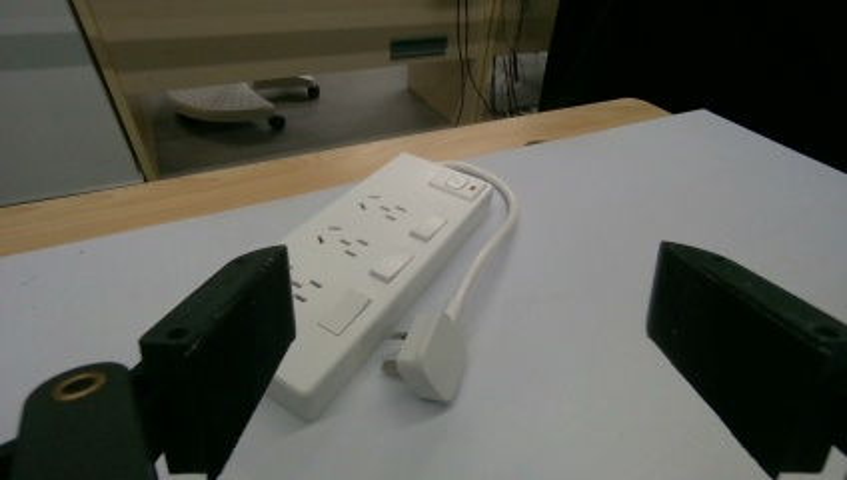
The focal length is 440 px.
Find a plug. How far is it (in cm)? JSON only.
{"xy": [428, 365], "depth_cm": 20.3}
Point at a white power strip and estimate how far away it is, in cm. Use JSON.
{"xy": [374, 245], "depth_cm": 27.5}
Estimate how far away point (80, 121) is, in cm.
110.4
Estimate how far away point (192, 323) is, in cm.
6.7
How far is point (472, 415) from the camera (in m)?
0.219
